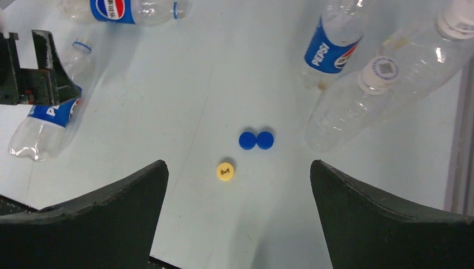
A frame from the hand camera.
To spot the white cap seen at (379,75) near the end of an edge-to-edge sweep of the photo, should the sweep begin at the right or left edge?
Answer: left
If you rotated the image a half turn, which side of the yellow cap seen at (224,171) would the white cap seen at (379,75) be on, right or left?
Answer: left
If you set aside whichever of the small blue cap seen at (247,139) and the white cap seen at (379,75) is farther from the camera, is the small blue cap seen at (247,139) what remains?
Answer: no
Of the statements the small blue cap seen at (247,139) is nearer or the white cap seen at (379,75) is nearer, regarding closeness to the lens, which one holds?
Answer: the white cap is nearer
